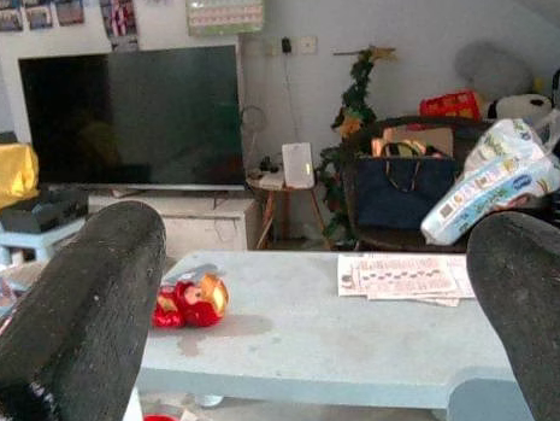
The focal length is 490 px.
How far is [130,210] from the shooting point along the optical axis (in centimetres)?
9.8

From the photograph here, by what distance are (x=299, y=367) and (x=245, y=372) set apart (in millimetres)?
93

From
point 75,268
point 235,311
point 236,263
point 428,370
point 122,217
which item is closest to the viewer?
point 75,268

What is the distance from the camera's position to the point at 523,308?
0.276 ft

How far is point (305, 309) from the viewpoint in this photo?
3.360 ft

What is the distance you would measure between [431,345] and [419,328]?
5.4 centimetres

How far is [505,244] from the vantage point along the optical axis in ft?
0.307

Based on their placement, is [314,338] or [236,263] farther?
[236,263]

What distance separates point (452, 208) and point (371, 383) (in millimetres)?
787

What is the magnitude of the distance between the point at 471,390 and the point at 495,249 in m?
0.506

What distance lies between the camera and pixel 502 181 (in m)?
1.379

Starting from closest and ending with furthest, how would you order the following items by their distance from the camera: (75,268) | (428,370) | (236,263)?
(75,268), (428,370), (236,263)

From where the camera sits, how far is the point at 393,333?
3.035 ft

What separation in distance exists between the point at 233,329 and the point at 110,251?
920mm

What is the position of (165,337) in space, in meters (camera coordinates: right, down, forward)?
(-0.222, 0.244, 0.956)

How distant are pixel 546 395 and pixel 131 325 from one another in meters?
0.066

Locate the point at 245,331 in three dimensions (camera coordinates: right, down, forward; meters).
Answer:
(-0.069, 0.234, 0.959)

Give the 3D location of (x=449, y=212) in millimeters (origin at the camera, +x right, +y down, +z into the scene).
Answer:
(501, 7, 1443)

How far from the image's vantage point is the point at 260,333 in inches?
37.50

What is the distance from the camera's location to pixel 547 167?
1.346 meters

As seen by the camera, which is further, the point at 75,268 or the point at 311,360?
the point at 311,360

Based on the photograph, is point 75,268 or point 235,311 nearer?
point 75,268

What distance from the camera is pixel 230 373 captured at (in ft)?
2.783
